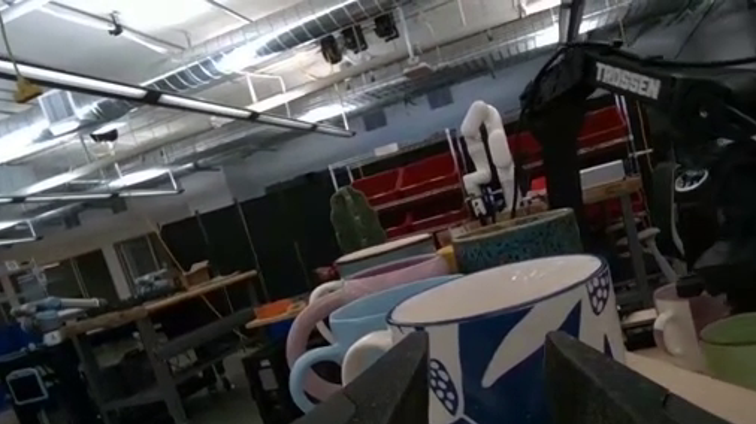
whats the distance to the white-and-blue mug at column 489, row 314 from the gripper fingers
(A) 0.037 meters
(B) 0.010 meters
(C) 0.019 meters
A
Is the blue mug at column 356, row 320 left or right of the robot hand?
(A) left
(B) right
A
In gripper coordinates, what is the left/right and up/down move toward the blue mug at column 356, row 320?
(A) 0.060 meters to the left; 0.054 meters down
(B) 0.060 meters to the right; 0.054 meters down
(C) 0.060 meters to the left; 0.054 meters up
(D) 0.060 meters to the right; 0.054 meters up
A
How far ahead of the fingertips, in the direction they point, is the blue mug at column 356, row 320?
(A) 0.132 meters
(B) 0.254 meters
A
